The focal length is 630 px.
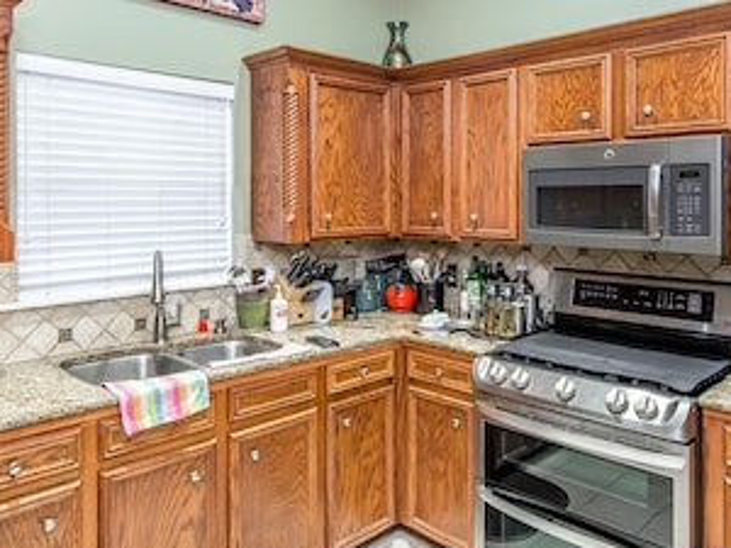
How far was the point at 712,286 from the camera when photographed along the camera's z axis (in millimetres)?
2560

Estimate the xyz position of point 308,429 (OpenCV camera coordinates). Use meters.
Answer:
(-0.24, 0.64, 2.73)

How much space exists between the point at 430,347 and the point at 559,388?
2.37 feet

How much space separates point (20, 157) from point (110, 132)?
0.38m

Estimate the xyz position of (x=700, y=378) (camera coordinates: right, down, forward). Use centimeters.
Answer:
(115, 35, 220)

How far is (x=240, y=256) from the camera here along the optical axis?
3194 millimetres

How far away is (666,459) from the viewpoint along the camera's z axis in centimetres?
211

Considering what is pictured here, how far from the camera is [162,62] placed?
281cm

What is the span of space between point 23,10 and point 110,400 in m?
1.56

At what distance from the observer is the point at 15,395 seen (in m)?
2.12

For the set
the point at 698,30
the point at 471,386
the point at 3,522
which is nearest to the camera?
the point at 3,522

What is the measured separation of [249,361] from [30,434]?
2.66 ft

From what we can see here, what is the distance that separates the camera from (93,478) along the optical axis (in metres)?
2.11

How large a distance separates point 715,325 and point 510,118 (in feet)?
4.02

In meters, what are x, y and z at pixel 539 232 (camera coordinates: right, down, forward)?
(0.78, -0.19, 2.81)

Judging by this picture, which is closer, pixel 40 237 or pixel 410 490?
pixel 40 237

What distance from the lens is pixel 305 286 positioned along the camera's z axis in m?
3.29

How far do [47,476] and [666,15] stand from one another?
8.76 feet

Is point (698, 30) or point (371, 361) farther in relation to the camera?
point (371, 361)

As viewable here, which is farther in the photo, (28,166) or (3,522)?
(28,166)

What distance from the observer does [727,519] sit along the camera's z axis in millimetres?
2097

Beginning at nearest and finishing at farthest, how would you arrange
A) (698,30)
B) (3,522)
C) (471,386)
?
(3,522) → (698,30) → (471,386)

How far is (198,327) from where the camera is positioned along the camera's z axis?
2984 mm
